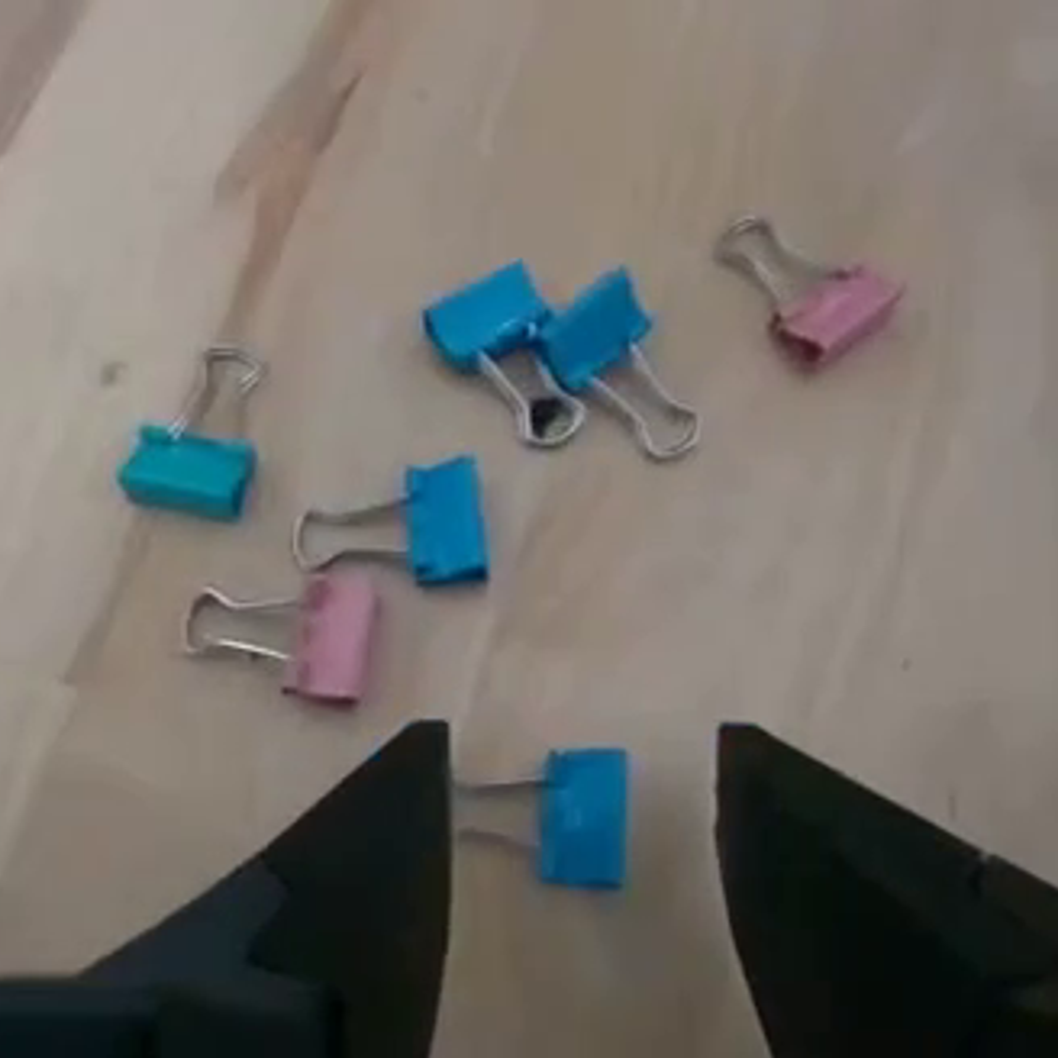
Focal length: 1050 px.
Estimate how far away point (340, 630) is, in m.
0.129
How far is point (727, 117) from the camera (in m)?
0.157
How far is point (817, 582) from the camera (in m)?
0.132
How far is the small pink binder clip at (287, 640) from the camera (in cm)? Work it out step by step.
Physical size ≈ 2.3 cm
Opposite edges: (185, 640), (369, 640)
Apparent size = 369 - 185 = 184 px
Depth = focal length × physical size / apparent size = 1050 × 2.3 / 184 = 13.1 cm
